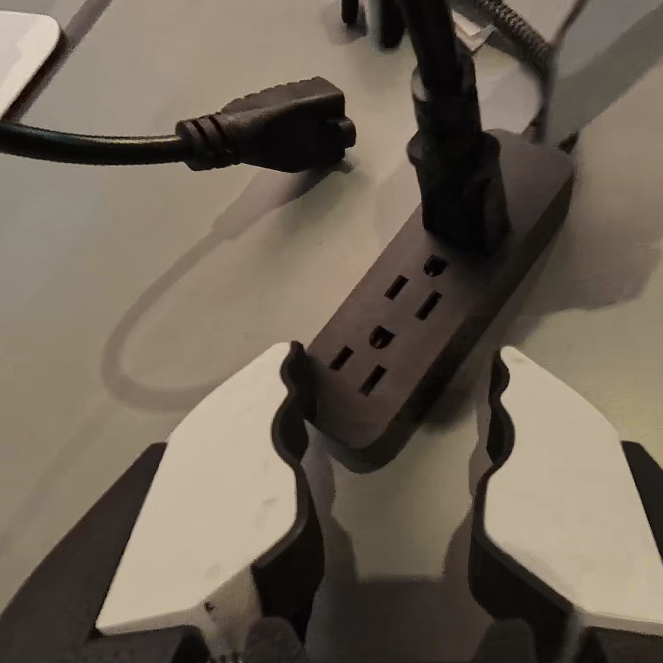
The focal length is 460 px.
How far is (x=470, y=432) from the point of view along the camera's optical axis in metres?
0.142

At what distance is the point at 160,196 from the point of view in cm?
24.5

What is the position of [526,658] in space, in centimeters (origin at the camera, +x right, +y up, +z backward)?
(2.4, -4.0, -4.9)

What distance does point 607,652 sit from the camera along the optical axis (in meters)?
0.049

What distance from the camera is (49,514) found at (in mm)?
190

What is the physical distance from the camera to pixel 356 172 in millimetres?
207

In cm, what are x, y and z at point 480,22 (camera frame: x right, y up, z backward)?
(7.0, 13.8, -21.7)

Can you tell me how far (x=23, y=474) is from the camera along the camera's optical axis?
20.3cm

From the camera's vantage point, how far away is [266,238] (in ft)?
0.688

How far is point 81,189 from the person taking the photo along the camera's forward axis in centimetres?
26.9

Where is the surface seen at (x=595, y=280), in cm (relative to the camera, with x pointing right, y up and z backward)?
(9.1, 1.7, -14.8)

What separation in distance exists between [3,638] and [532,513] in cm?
7.5

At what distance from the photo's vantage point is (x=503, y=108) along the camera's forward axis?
19.3cm
